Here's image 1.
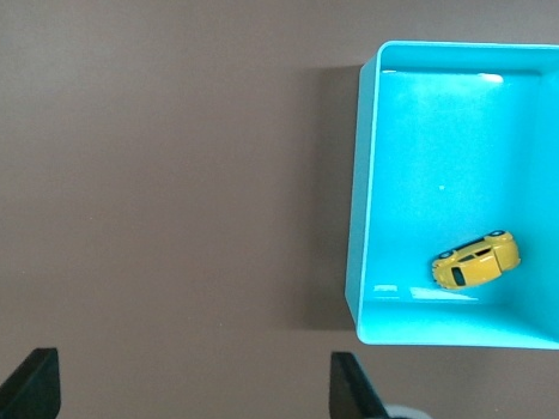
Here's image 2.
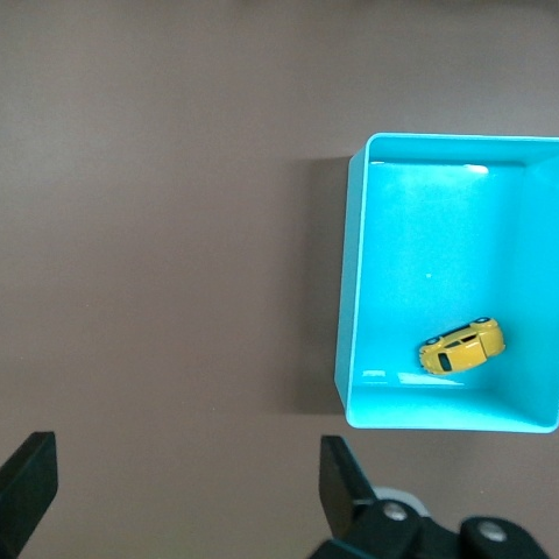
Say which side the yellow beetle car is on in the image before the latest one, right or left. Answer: right
